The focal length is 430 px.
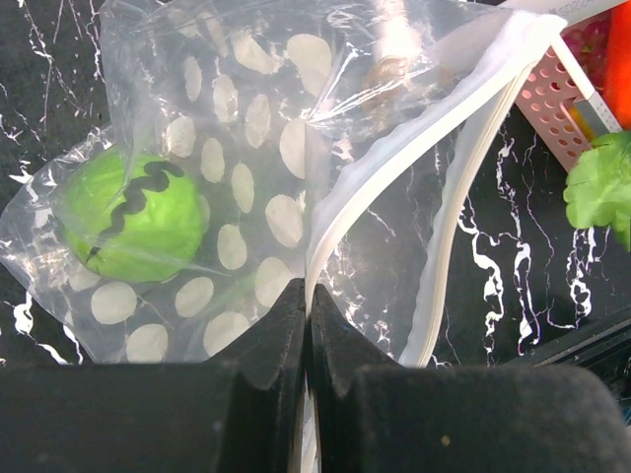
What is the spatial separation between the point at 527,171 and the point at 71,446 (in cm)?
44.3

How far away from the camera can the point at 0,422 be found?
0.030 m

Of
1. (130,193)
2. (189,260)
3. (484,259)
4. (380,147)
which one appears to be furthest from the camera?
(484,259)

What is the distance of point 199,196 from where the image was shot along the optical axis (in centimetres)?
28.0

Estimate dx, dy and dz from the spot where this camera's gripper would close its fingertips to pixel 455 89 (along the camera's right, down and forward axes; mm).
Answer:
(43, -61, -29)

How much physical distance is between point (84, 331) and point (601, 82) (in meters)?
0.465

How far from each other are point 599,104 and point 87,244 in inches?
14.82

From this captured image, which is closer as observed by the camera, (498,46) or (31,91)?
(498,46)

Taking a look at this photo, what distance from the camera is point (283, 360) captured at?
0.264 ft

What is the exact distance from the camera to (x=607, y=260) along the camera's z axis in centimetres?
44.7

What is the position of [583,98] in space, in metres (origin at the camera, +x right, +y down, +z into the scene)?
(0.200, -0.104, 0.317)

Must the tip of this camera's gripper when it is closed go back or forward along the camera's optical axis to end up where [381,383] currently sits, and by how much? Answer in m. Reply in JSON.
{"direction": "back", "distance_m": 0.116}

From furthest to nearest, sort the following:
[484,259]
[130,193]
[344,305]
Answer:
[484,259] → [344,305] → [130,193]

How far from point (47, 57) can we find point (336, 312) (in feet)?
0.934

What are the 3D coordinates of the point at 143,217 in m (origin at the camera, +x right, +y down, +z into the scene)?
(-0.105, -0.012, 0.259)

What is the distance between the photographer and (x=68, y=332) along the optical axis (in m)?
0.296

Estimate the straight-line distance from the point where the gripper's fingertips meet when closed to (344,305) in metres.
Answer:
0.225

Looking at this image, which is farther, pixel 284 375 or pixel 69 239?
pixel 69 239

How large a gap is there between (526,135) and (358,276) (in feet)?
0.692

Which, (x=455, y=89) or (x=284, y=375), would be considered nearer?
(x=284, y=375)

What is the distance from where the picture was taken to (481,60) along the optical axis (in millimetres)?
119

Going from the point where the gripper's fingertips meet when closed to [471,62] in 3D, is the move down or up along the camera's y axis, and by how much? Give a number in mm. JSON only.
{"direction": "up", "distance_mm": 70}

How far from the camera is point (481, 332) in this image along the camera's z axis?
1.325ft

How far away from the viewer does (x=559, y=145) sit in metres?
0.390

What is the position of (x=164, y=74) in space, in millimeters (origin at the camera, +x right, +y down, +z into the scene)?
(-105, -113, 296)

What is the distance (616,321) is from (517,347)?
0.437 feet

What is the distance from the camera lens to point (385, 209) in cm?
37.1
